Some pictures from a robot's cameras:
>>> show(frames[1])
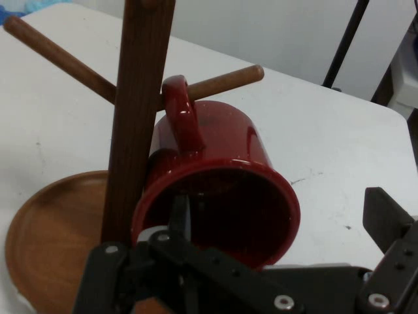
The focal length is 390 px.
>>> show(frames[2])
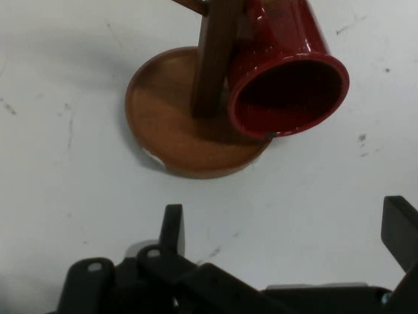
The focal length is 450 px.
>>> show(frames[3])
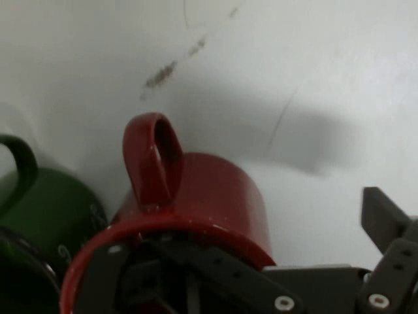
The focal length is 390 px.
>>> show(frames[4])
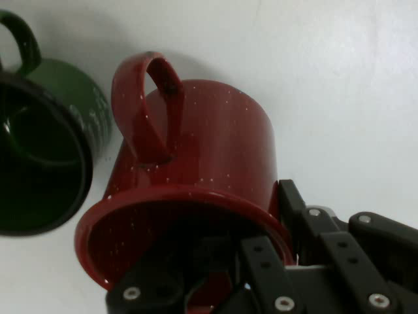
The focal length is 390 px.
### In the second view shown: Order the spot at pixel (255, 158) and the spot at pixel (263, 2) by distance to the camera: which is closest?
the spot at pixel (263, 2)

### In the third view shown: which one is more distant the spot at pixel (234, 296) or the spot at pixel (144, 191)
the spot at pixel (144, 191)

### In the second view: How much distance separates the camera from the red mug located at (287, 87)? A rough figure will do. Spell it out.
forty-four centimetres

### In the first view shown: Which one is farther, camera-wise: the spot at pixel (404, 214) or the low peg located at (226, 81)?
the low peg located at (226, 81)

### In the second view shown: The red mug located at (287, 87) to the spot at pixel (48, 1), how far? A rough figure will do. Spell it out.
twenty-nine centimetres

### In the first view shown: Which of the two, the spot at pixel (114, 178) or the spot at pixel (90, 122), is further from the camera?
the spot at pixel (90, 122)

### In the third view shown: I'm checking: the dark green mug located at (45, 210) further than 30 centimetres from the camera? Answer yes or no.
no

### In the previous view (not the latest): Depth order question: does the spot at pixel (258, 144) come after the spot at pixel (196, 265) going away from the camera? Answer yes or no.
yes

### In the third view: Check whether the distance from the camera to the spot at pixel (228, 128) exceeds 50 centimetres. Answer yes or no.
no

